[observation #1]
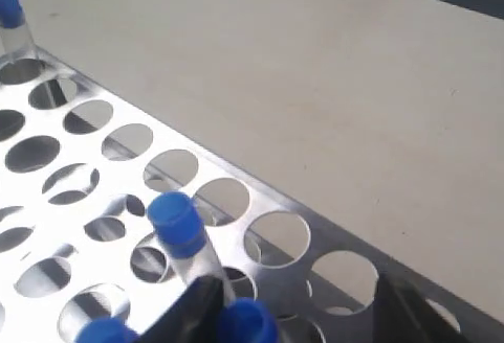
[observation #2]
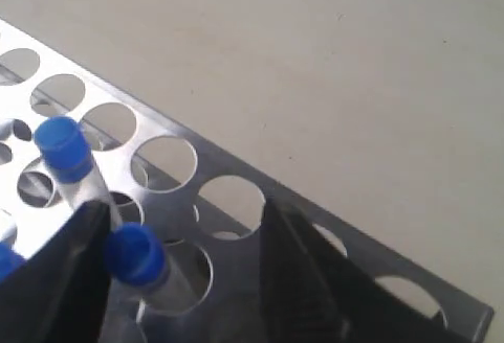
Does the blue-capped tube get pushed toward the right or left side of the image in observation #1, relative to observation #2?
right

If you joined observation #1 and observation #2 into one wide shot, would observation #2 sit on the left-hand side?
no

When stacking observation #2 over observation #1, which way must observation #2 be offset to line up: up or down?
down

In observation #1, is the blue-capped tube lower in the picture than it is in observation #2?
yes

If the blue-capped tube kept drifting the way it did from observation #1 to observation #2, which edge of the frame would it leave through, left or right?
left

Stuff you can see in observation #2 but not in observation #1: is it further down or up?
down

